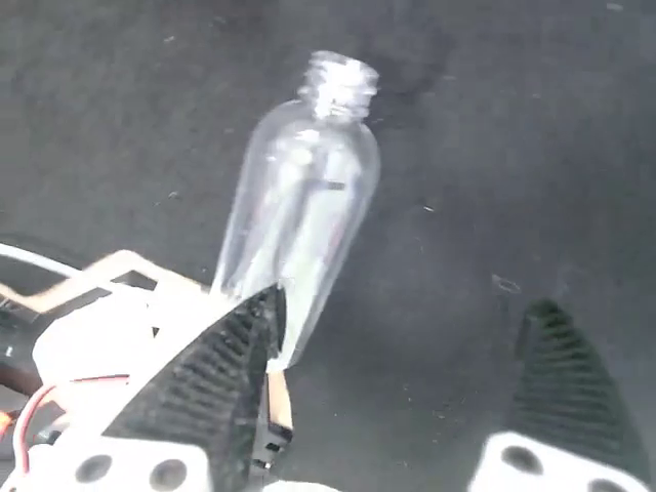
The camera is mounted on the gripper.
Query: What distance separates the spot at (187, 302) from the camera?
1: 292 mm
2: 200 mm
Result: 2: 200 mm
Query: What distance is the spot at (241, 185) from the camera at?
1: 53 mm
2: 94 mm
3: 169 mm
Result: 3: 169 mm
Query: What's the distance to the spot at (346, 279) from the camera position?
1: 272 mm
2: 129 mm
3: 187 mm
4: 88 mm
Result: 3: 187 mm
